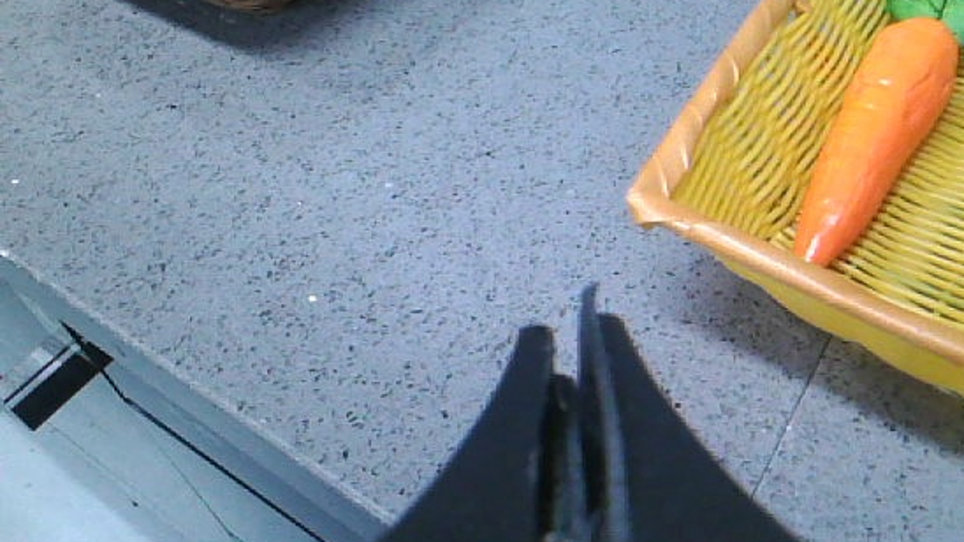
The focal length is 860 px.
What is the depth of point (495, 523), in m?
0.069
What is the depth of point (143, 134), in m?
0.409
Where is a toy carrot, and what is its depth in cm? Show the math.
Location: (901, 88)
Endpoints: (858, 67), (943, 109)
Apparent span = √((943 - 858)² + (109 - 67)²) = 95 px
True span ≈ 3.8 cm
Distance = focal length × true span / apparent span = 860 × 3.8 / 95 = 34.4 cm
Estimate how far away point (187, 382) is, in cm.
31.4
